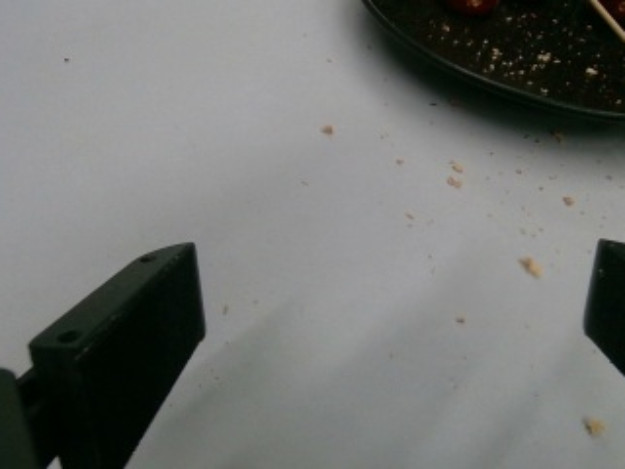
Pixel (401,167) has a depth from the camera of 0.161m.
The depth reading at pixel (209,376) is 0.118m.
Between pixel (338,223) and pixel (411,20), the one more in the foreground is pixel (338,223).
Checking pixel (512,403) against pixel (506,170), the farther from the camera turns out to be pixel (506,170).
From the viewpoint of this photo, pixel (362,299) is 0.130m away.
